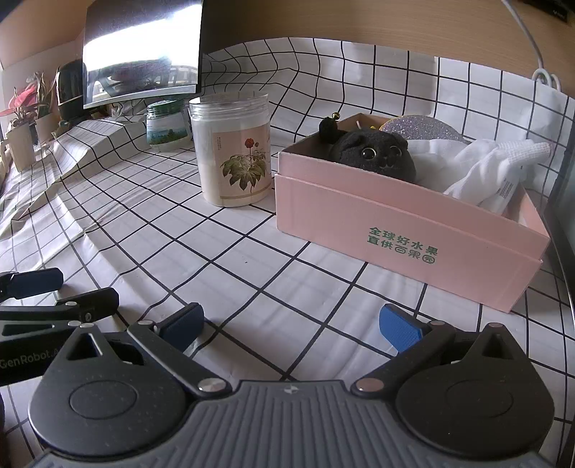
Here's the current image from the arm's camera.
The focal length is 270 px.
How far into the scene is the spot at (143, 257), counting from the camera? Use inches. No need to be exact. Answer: About 8 inches.
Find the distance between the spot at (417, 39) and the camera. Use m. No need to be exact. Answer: About 0.26 metres.
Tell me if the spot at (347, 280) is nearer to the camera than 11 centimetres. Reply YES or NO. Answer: NO.
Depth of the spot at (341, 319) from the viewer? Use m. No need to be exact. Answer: About 0.15 metres.
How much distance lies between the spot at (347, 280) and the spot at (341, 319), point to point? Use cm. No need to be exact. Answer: About 3 centimetres.
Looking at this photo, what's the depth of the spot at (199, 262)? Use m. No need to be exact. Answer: About 0.19 metres.
